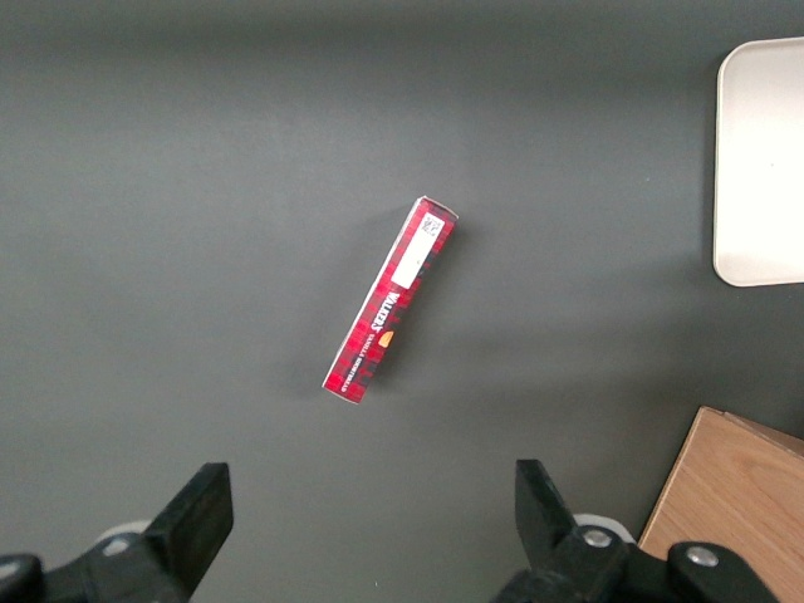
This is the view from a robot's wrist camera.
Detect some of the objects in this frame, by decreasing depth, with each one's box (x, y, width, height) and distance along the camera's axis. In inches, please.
1. white tray: [714, 38, 90, 248]; 21.6 in
2. wooden block: [639, 407, 165, 196]; 19.8 in
3. red plaid box: [323, 197, 134, 206]; 18.0 in

